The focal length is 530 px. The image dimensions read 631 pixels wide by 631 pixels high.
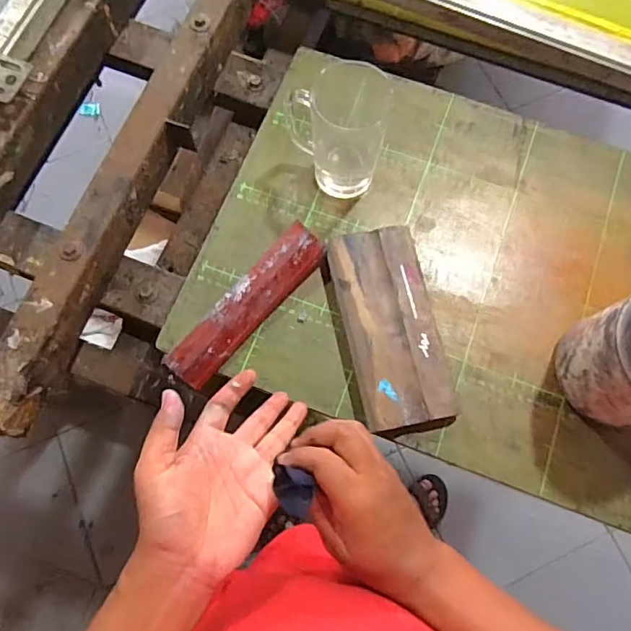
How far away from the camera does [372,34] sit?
1299 millimetres

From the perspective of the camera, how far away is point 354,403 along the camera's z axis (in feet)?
1.69

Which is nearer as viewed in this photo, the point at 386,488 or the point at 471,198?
the point at 386,488

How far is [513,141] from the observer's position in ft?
1.98

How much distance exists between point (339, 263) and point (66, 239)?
0.878 feet

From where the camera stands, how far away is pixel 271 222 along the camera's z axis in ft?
1.86

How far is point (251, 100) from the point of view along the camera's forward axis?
644 mm

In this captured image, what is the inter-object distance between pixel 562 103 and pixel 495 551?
127.5 centimetres

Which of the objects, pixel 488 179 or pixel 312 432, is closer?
pixel 312 432

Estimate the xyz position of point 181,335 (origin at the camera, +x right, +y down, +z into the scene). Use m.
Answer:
(-0.135, 0.020, 0.535)

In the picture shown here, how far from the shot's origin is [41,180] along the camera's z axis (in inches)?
27.74

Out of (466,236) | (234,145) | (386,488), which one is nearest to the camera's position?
(386,488)

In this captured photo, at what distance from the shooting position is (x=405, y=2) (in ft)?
2.11

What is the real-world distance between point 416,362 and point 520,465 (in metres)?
0.14

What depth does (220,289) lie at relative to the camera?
21.73 inches

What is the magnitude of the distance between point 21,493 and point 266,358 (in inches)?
46.82

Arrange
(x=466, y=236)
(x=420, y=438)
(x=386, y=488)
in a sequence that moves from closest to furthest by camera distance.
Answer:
(x=386, y=488), (x=420, y=438), (x=466, y=236)

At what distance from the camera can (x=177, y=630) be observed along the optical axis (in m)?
0.33

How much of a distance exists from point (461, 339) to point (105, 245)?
37.1 cm

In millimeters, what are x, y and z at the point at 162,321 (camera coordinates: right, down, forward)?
(-157, 6, 547)

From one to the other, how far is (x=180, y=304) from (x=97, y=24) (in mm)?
351

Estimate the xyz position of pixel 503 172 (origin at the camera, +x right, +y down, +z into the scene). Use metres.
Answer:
(0.210, -0.160, 0.595)
